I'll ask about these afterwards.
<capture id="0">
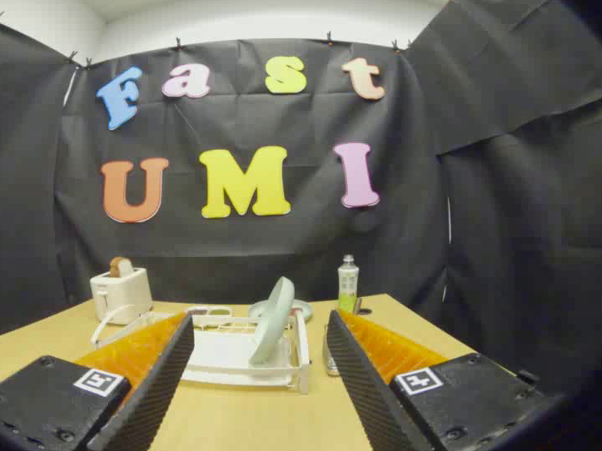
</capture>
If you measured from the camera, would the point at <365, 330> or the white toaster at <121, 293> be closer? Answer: the point at <365, 330>
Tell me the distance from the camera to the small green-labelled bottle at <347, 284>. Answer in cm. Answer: about 75.5cm
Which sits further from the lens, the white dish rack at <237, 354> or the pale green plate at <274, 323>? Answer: the white dish rack
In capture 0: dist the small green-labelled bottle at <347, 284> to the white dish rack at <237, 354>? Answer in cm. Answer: about 38.4cm
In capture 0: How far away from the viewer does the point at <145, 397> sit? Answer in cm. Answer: about 5.9cm
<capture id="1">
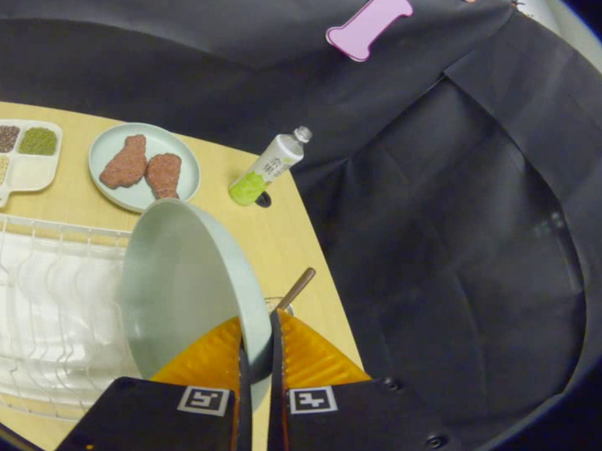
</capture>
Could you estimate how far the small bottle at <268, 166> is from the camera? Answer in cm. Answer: about 44.7cm
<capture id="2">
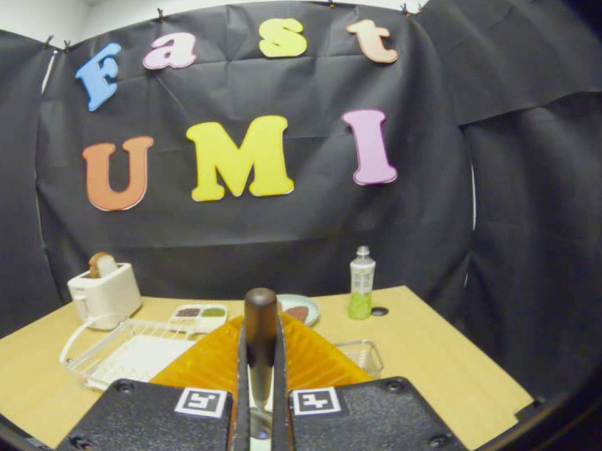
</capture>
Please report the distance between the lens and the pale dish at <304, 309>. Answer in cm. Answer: about 67.9cm
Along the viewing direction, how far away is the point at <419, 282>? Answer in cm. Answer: about 95.2cm
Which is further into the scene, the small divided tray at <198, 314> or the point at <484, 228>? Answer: the point at <484, 228>
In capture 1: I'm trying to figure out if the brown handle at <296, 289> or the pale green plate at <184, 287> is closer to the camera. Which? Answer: the pale green plate
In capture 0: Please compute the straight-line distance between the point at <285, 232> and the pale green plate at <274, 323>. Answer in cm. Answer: about 61.1cm
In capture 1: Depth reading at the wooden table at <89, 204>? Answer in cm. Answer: about 31.3cm
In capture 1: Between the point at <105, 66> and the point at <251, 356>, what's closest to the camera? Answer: the point at <251, 356>
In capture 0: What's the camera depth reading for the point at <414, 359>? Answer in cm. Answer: about 9.1cm
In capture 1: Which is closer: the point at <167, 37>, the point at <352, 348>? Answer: the point at <167, 37>
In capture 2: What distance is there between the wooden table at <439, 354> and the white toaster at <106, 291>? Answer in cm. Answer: about 76.2cm
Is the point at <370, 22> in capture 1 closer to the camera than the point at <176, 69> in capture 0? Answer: yes
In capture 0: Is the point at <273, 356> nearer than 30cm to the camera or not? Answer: no
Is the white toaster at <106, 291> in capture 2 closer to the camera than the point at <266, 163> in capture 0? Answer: yes
